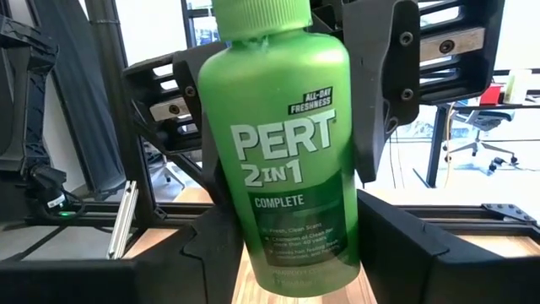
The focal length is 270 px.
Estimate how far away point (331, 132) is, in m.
0.07
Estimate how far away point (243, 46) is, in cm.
6.5
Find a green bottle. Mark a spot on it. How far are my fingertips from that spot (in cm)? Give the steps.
Where the fingertips would meet: pixel (302, 198), depth ~ 10.9 cm
Green bottle: pixel (274, 81), depth ~ 6.1 cm
Forward = object depth - fingertip depth = 6.1 - 10.9 = -4.8 cm
Right of the fingertips ~ -1.1 cm
Down from the fingertips ~ -3.4 cm
Straight-line distance = sqrt(forward**2 + right**2 + down**2) = sqrt((-4.8)**2 + (-1.1)**2 + (-3.4)**2) = 6.0 cm
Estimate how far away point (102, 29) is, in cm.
43.8
